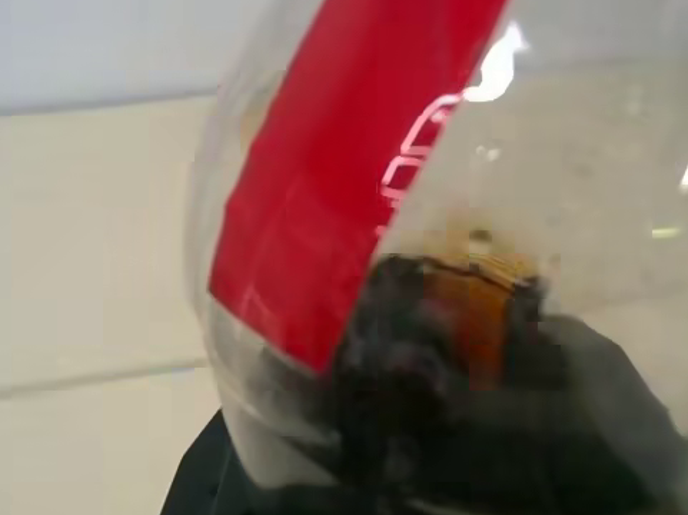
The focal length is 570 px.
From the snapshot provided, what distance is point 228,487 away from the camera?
67mm

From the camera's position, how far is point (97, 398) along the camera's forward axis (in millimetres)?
280

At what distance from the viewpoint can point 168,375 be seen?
0.287 metres

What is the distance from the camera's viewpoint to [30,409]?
0.279 meters
